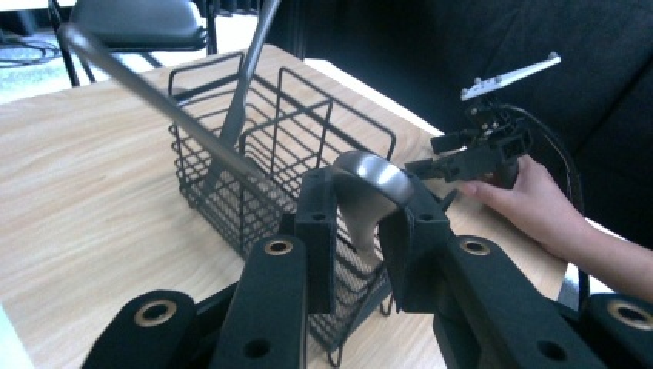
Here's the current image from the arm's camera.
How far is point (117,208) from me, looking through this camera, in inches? 12.5
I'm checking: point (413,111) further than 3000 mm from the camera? no
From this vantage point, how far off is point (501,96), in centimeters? 113.3
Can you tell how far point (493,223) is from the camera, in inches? 15.1
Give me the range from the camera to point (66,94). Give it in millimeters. 435
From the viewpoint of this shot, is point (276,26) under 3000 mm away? yes
